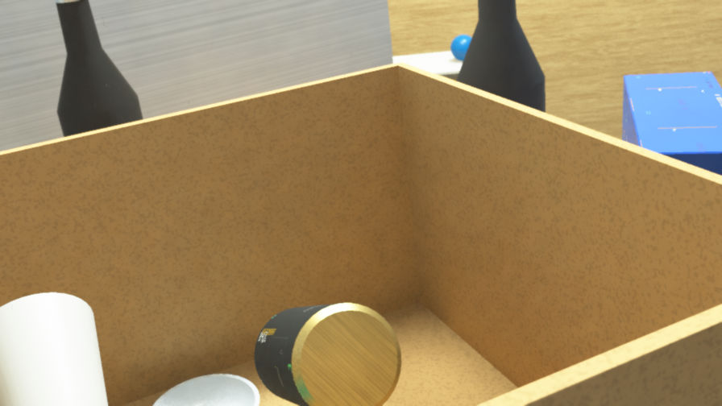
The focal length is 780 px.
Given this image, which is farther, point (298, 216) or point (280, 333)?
point (298, 216)

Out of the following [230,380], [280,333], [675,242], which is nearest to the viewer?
[675,242]

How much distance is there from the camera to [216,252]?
60.5cm

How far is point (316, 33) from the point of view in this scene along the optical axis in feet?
3.567

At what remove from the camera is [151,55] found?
37.83 inches

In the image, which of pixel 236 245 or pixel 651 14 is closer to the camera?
pixel 236 245

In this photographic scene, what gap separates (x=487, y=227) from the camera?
1.828 ft

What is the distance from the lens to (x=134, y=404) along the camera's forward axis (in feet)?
2.007

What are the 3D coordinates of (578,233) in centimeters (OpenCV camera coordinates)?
(12.8, 1.8, 46.0)

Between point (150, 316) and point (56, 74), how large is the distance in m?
0.428

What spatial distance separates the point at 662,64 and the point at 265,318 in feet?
8.012

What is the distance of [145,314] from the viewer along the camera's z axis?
0.596 metres

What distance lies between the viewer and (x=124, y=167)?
0.554m

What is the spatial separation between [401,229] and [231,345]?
0.172 meters

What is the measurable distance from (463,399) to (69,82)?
0.452 m

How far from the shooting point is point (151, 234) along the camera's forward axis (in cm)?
57.8

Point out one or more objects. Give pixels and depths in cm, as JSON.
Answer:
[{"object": "can", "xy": [329, 356], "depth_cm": 44.3}]

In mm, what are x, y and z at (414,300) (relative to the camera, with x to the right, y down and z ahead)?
(48, 88, 703)
